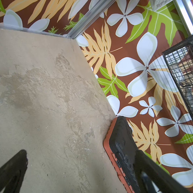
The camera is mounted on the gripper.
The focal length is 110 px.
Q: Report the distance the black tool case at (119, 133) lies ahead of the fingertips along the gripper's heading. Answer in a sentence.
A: Along where the gripper points, the separation between its tips and the black tool case at (119, 133) is 23.1 cm.
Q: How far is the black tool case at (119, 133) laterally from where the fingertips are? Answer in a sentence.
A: The lateral move that lines the hand up with the black tool case at (119, 133) is 14.3 cm to the right.
